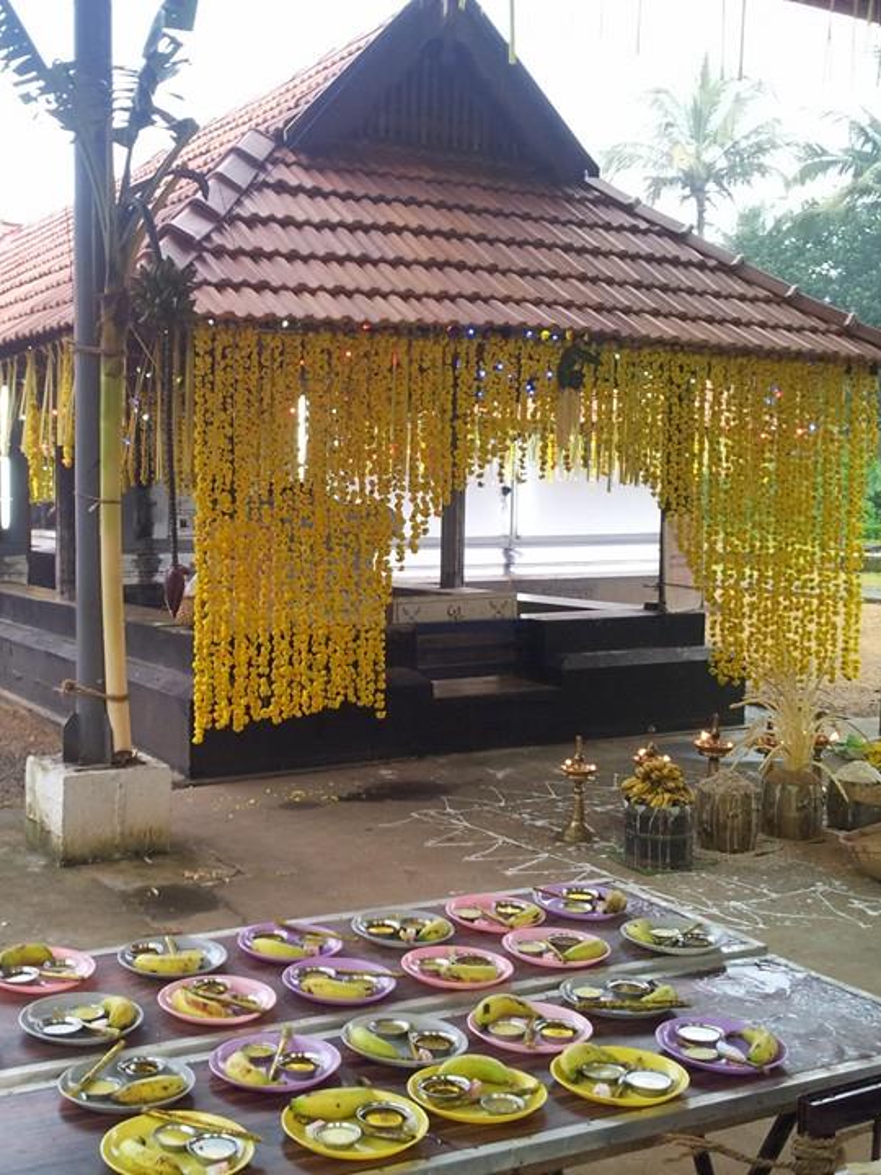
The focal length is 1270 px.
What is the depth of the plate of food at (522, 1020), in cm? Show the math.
Endpoints: (469, 1012), (588, 1040)
Real size: about 26.7 cm
Size in the image = sqrt((588 - 469)^2 + (1040 - 1012)^2) = 122 px
Distance from the camera = focal length * real size / size in the image = 1270 * 26.7 / 122 = 277.9 cm
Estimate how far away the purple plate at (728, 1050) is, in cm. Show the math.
Endpoints: (654, 1034), (786, 1053)
Real size: about 28.4 cm
Size in the image = sqrt((786 - 654)^2 + (1053 - 1034)^2) = 133 px
Distance from the camera = focal length * real size / size in the image = 1270 * 28.4 / 133 = 271.2 cm
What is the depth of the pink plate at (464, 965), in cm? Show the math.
Endpoints: (401, 968), (513, 968)
Real size: about 27.6 cm
Size in the image = 513 - 401 = 112 px
Distance from the camera = focal length * real size / size in the image = 1270 * 27.6 / 112 = 313.0 cm
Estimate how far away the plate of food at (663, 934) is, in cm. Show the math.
Endpoints: (621, 934), (717, 941)
Real size: about 25.2 cm
Size in the image = sqrt((717 - 621)^2 + (941 - 934)^2) = 96 px
Distance from the camera = focal length * real size / size in the image = 1270 * 25.2 / 96 = 333.4 cm
